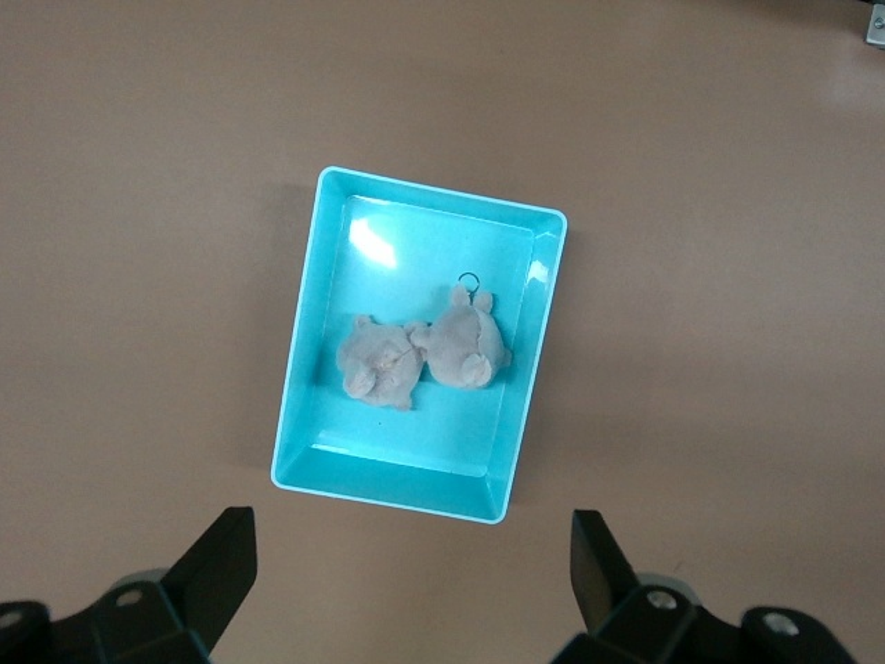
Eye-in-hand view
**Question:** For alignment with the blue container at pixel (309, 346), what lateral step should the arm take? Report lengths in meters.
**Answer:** Probably 0.139m to the left.

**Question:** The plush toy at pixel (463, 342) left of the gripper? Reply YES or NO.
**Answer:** NO.

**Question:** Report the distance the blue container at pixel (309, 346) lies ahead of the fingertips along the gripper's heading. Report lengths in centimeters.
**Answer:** The blue container at pixel (309, 346): 41.7cm.

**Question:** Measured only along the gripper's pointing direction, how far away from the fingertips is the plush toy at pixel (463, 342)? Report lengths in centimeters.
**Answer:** Around 39.3cm forward.

